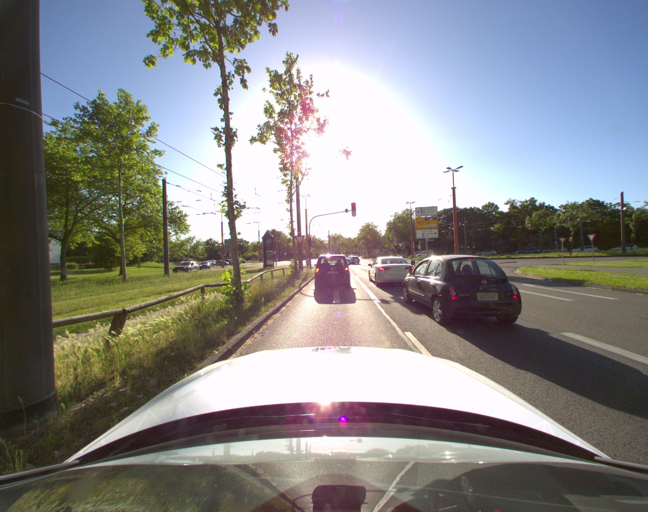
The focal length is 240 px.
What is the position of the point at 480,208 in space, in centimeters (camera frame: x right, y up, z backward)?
(4385, 1319, -7013)

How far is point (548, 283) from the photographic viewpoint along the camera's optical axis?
1128cm

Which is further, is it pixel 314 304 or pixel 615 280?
pixel 615 280

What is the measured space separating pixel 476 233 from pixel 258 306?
231ft

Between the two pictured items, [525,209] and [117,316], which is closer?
[117,316]

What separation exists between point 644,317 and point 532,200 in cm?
7664

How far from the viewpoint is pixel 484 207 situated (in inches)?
2755

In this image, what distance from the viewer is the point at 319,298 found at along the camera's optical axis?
29.1ft

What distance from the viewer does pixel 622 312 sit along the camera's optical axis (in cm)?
591

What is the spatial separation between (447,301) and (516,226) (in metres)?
76.2

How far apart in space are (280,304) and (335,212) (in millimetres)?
14586

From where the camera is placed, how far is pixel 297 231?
1591cm

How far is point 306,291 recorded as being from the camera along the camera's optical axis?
10.7 m

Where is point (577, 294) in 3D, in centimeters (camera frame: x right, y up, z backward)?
(856, -137, -832)

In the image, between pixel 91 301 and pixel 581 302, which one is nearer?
pixel 581 302

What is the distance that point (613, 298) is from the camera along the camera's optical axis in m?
7.56

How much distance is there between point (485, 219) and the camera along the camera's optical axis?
61.8 metres

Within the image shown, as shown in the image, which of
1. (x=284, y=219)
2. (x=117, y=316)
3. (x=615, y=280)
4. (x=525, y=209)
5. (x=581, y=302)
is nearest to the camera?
(x=117, y=316)

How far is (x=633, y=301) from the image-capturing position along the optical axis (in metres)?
7.13

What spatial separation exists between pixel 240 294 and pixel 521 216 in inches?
3096

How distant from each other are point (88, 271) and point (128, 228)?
10259 millimetres

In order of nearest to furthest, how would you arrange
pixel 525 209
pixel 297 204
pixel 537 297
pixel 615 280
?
1. pixel 537 297
2. pixel 615 280
3. pixel 297 204
4. pixel 525 209

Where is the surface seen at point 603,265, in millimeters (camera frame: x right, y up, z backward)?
(23526, -908, -20755)
